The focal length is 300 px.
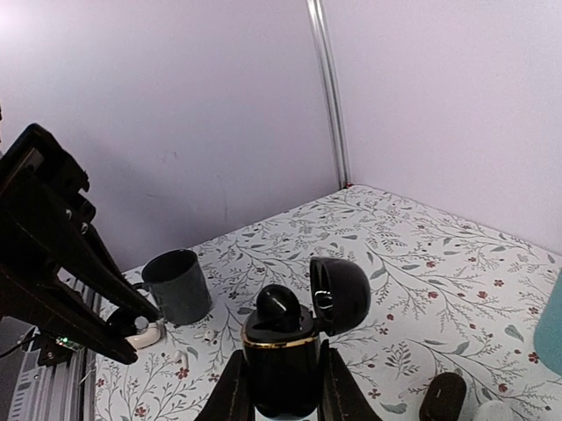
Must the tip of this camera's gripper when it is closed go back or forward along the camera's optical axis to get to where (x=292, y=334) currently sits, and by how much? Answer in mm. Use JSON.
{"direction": "back", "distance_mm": 23}

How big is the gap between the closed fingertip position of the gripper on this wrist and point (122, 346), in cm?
6.8

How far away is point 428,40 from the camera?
0.464m

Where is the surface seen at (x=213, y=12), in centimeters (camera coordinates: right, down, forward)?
(-16.2, -46.6, 59.3)

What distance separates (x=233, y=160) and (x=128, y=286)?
2.071ft

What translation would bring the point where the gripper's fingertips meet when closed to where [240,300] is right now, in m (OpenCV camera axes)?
(-0.067, 0.092, 0.361)

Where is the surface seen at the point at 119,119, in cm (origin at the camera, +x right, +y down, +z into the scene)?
(-35.9, -19.8, 57.6)

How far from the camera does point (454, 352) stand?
0.275m

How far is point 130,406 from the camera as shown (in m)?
0.277

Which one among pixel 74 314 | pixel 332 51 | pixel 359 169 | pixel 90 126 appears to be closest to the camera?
pixel 74 314

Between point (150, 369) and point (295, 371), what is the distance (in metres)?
0.366

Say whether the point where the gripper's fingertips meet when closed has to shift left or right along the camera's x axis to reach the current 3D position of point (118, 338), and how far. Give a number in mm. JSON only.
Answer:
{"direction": "left", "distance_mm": 70}

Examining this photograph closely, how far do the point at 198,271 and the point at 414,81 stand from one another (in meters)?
0.544

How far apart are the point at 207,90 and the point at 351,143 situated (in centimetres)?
41.1

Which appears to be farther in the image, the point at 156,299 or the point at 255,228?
the point at 255,228

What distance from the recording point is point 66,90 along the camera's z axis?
49.9 centimetres

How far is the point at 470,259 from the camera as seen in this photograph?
41.7 cm

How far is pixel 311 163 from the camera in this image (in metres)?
0.827

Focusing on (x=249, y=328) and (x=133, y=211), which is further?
(x=133, y=211)

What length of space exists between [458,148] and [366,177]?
12.50 inches

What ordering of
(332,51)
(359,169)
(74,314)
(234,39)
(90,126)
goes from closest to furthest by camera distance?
(74,314)
(90,126)
(234,39)
(332,51)
(359,169)

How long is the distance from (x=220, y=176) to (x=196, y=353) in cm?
45.8

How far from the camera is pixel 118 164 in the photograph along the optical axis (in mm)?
602

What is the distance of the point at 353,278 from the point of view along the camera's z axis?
75 mm

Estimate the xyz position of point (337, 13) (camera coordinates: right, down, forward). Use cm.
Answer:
(14.2, -49.8, 64.2)

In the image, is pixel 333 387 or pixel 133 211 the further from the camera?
pixel 133 211

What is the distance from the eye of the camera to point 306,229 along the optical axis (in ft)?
2.081
